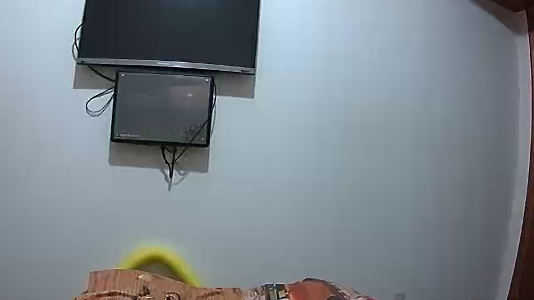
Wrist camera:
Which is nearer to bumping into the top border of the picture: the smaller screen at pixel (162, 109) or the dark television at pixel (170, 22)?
the dark television
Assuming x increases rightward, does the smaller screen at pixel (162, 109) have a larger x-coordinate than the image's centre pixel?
no
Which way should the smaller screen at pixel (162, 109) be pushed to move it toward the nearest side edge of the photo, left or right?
left
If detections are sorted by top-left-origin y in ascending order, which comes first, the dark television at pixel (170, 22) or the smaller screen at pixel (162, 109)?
the dark television
